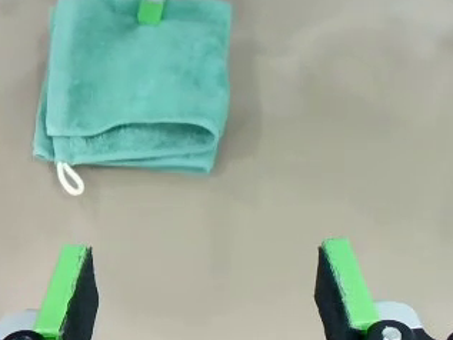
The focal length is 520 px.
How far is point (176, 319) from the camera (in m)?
0.402
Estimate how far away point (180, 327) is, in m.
0.399
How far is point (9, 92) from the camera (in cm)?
50.7
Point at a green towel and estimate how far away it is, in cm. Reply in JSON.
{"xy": [136, 95], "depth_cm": 46.0}
